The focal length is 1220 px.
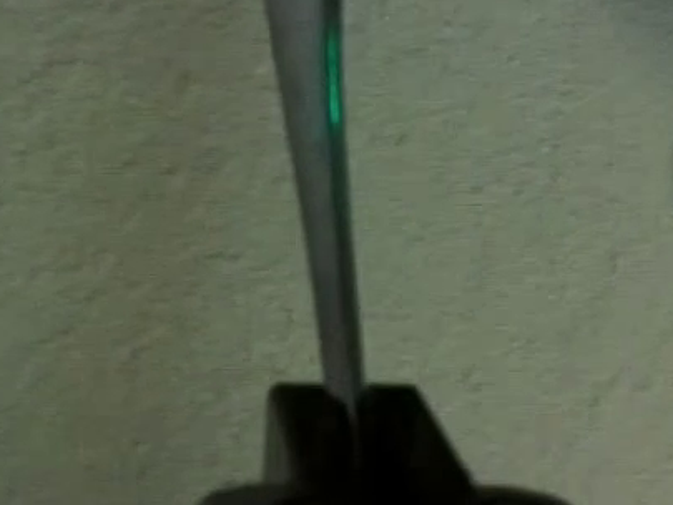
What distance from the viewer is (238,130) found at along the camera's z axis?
383 millimetres

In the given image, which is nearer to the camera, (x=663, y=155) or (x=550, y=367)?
(x=550, y=367)

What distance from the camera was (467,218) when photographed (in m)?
0.446

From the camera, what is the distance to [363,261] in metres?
0.408

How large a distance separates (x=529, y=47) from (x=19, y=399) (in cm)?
25.5

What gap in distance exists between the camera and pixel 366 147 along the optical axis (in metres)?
0.417

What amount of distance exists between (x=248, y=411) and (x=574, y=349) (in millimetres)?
156

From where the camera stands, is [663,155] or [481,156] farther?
[663,155]

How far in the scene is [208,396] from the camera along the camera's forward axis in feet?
1.188

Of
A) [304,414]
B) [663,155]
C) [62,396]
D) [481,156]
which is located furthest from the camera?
[663,155]

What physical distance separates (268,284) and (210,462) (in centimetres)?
5.9

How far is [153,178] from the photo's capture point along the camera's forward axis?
360mm

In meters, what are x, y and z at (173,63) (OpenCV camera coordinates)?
(-0.050, -0.057, 0.370)

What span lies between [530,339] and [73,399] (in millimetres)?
192

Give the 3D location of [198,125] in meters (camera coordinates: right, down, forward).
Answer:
(-0.042, -0.039, 0.373)

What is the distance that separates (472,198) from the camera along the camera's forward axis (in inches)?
17.68

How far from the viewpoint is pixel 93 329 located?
0.339 meters

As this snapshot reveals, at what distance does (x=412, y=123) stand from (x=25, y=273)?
0.531 ft

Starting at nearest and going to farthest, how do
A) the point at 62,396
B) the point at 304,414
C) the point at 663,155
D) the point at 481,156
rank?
1. the point at 304,414
2. the point at 62,396
3. the point at 481,156
4. the point at 663,155

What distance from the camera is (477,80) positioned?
1.516ft

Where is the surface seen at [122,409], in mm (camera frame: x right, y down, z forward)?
(-61, 45, 341)

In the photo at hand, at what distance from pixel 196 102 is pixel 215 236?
41 millimetres
